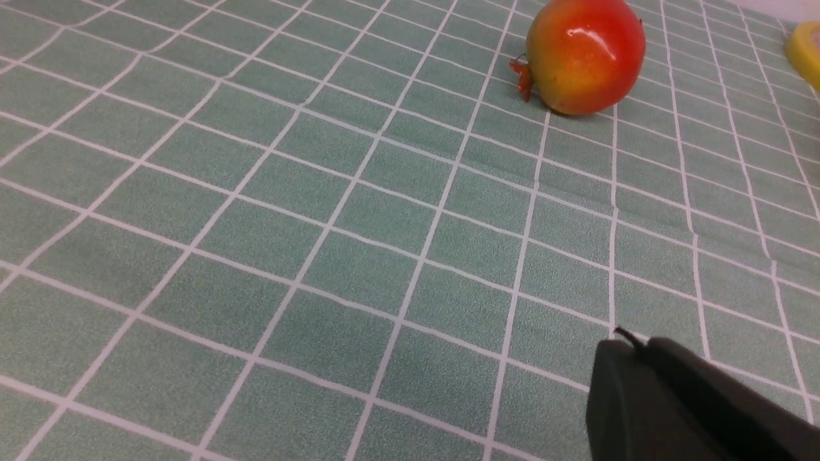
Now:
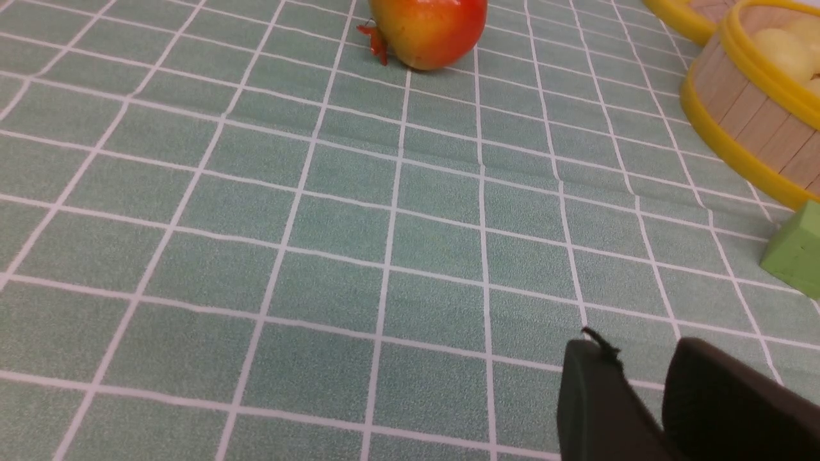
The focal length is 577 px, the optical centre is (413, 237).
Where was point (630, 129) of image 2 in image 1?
[770, 191]
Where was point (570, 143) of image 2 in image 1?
[707, 197]
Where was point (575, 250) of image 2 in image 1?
[706, 306]
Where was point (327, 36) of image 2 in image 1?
[474, 69]
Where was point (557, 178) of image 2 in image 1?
[691, 231]
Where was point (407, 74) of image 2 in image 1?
[547, 112]
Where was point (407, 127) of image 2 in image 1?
[544, 162]
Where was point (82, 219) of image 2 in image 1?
[256, 209]
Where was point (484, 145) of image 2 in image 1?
[619, 188]
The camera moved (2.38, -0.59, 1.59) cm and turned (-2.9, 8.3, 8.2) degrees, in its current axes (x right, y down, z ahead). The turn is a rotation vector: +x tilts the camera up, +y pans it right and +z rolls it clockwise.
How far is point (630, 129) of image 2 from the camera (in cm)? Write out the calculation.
In image 1: (770, 191)
Lens distortion: small
Corrected for the turn = (770, 191) rotated by (2.9, -8.3, -8.2) degrees = (654, 124)
Shift in x = 654 − 630 = 24 px
Pixels from centre = 654 − 413 = 241 px
Depth = (focal length × move right − pixels from centre × move ahead) ÷ shift = (577 × 2.38 − 241 × 1.59) ÷ 24 = (1373.26 − 383.19) ÷ 24 = 990.07 ÷ 24 = 41.3 cm
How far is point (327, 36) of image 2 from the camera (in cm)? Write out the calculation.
In image 1: (474, 69)
Lens distortion: small
Corrected for the turn = (474, 69) rotated by (2.9, -8.3, -8.2) degrees = (364, 36)
Shift in x = 364 − 327 = 37 px
Pixels from centre = 364 − 413 = -49 px
Depth = (focal length × move right − pixels from centre × move ahead) ÷ shift = (577 × 2.38 − (-49) × 1.59) ÷ 37 = (1373.26 − (-77.91)) ÷ 37 = 1451.17 ÷ 37 = 39.2 cm
